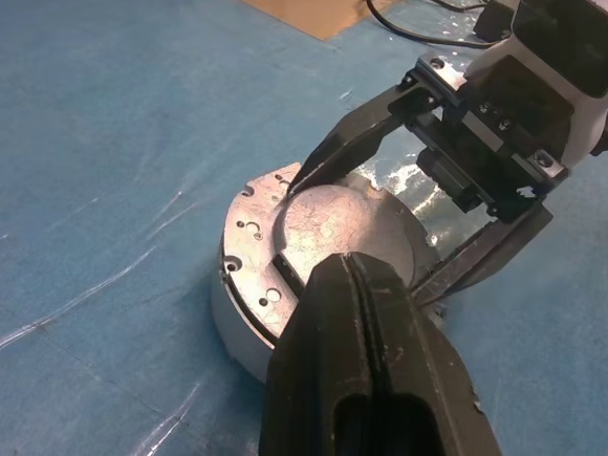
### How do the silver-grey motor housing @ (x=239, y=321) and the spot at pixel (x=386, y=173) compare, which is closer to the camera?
the silver-grey motor housing @ (x=239, y=321)

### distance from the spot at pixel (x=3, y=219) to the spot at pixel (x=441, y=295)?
180 millimeters

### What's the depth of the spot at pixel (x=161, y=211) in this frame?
200 millimeters

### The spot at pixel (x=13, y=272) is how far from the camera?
156 millimeters

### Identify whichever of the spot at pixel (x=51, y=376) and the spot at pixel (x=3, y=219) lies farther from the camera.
the spot at pixel (x=3, y=219)

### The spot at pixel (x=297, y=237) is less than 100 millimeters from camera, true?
no

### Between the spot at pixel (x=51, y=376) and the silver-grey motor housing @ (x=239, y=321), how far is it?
66 millimeters

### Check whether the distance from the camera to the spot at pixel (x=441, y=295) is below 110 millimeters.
no

